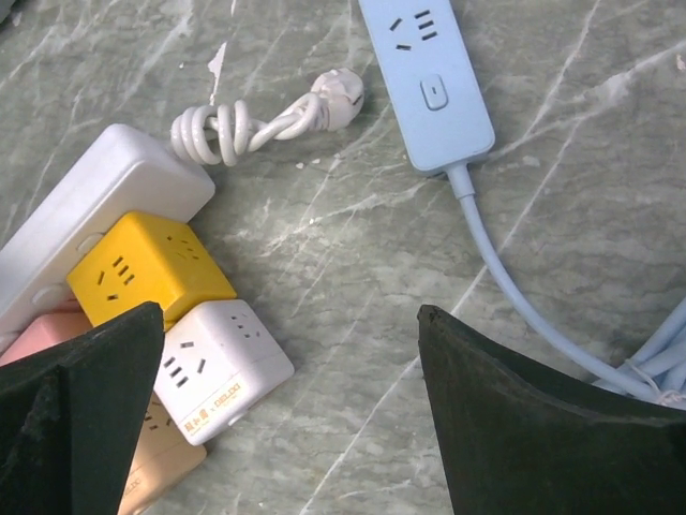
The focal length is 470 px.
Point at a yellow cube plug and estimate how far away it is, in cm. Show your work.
Position in the image: (148, 263)
Edge pixels: (86, 315), (200, 243)
Apparent span = √((200 - 86)² + (315 - 243)²) = 135 px
Actual span ≈ 7.3 cm
Depth = focal length · actual span / apparent span = 470 · 7.3 / 135 = 25.4 cm
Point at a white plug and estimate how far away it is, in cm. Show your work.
Position in the image: (226, 364)
Edge pixels: (162, 404), (264, 327)
Apparent span = √((264 - 162)² + (404 - 327)²) = 128 px
Actual span ≈ 6.7 cm
Depth = focal length · actual span / apparent span = 470 · 6.7 / 128 = 24.6 cm
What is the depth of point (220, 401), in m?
0.24
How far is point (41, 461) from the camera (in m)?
0.08
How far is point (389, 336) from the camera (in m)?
0.27
